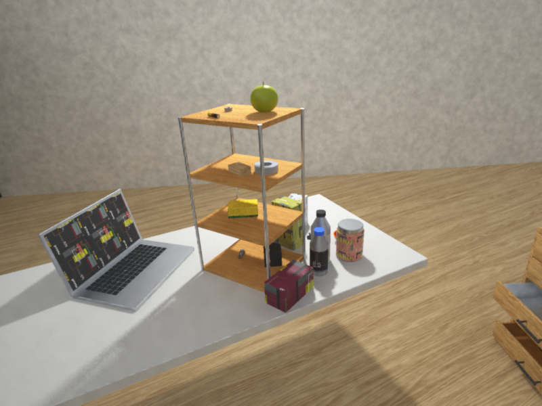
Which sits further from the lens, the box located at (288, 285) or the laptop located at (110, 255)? laptop
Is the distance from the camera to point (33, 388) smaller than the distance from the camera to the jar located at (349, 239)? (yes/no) Yes.
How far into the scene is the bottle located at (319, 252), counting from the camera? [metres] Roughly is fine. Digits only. 1.06
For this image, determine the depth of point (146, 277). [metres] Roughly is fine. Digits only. 1.11
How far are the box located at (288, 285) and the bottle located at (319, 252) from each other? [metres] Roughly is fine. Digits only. 0.16
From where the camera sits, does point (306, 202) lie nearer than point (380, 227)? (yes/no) Yes.
